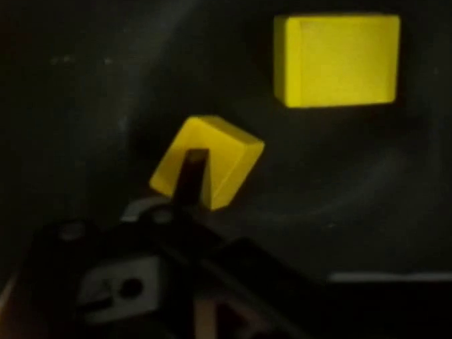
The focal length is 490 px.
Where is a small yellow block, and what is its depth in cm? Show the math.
Position in the image: (335, 49)
Edge pixels: (336, 14), (337, 104)
Apparent size = √((337 - 336)² + (104 - 14)²) = 90 px
Real size ≈ 2.8 cm
Depth = focal length · real size / apparent size = 490 · 2.8 / 90 = 15.2 cm
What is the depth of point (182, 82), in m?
0.165
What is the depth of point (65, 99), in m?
0.142
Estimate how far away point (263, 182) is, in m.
0.180
